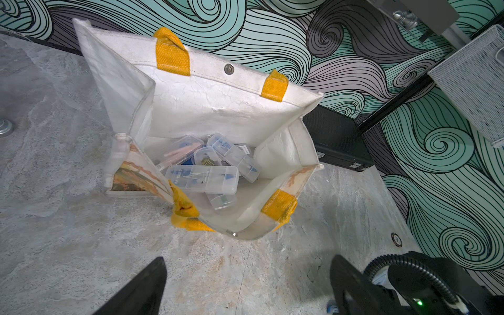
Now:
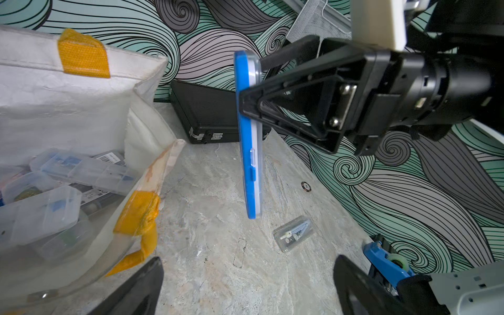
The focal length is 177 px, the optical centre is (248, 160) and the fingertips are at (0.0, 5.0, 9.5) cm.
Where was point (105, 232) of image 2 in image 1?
[253, 208]
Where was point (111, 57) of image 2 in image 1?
[288, 89]
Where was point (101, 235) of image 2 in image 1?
[250, 209]
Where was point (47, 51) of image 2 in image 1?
[259, 83]
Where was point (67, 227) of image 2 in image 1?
[228, 194]
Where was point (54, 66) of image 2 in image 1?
[257, 91]
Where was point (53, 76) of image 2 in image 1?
[253, 97]
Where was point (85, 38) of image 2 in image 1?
[281, 76]
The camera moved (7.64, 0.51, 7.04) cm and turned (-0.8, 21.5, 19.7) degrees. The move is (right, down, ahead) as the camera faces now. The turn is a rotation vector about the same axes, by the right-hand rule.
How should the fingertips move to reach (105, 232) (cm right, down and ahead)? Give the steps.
Match in image 1: (253, 208)
Lens distortion: small
With the camera's turn undone = (253, 208) rotated by (0.8, -21.5, -19.7) degrees = (202, 214)
Shift in x = 202 - 105 = 97 px
Pixels from centre = 202 - 248 = -46 px
Depth = (focal length * move right - pixels from centre * move ahead) / shift = (177 * 7.64 - (-46) * 7.04) / 97 = (1352.28 - (-323.84)) / 97 = 1676.12 / 97 = 17.3 cm
Right of the camera ~ -14.0 cm
Down from the camera ~ 6.5 cm
Offset = (right, down, depth) - fingertips = (-14.0, 6.5, 17.3) - (0.0, 5.0, 9.5) = (-14.0, 1.5, 7.8) cm
Is that point where the fingertips would close? no
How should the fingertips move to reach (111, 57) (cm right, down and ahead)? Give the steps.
Match in image 1: (288, 89)
Lens distortion: small
With the camera's turn undone = (288, 89) rotated by (0.8, -21.5, -19.7) degrees = (195, 87)
Shift in x = 195 - 111 = 84 px
Pixels from centre = 195 - 248 = -53 px
Depth = (focal length * move right - pixels from centre * move ahead) / shift = (177 * 7.64 - (-53) * 7.04) / 84 = (1352.28 - (-373.12)) / 84 = 1725.4 / 84 = 20.5 cm
Right of the camera ~ -16.0 cm
Down from the camera ~ -11.3 cm
Offset = (right, down, depth) - fingertips = (-16.0, -11.3, 20.5) - (0.0, 5.0, 9.5) = (-16.0, -16.3, 11.0) cm
Is that point where the fingertips would close? no
